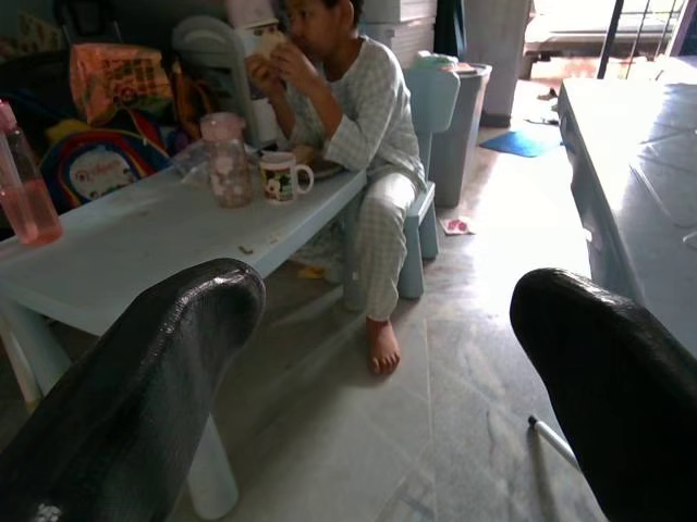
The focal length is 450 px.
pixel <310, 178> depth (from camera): 991 mm.
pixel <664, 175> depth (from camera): 355 mm.
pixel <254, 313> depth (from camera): 99 mm.
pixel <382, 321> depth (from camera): 1216 mm.
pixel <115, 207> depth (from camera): 1001 mm.
